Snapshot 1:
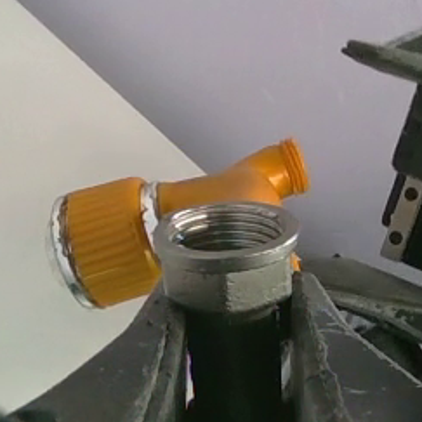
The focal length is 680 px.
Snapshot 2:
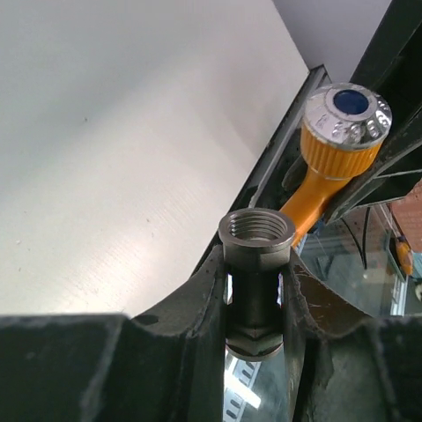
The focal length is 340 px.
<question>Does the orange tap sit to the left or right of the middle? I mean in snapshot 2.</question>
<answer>Right</answer>
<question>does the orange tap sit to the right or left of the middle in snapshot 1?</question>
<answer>Left</answer>
